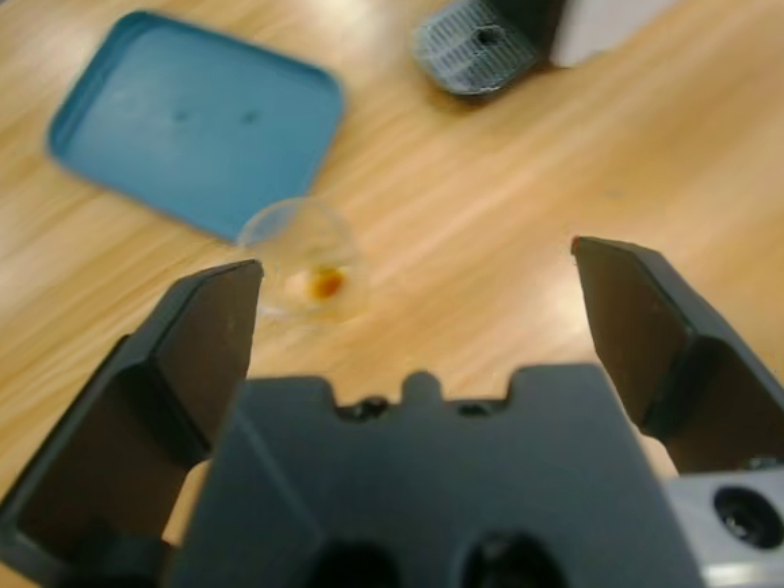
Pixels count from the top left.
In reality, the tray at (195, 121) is 17cm wide.
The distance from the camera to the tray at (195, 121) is 35cm.
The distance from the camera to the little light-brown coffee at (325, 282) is 32cm.
